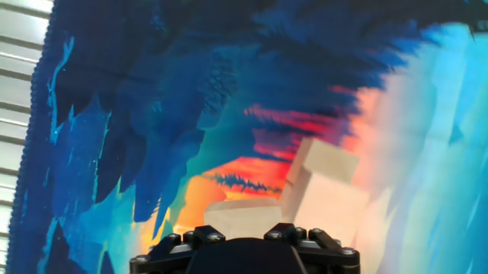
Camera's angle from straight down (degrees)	3
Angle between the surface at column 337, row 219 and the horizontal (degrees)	3
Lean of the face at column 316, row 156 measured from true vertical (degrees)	89
